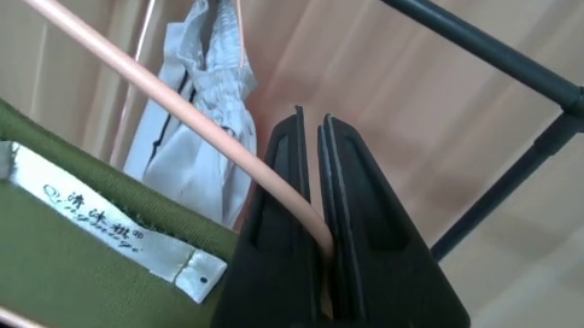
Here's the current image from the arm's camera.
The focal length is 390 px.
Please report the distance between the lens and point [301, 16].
about 71.0 centimetres

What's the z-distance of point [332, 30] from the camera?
about 71.8 centimetres

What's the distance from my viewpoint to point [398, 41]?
about 70.2 centimetres

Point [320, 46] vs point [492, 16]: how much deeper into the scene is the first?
about 10.4 centimetres

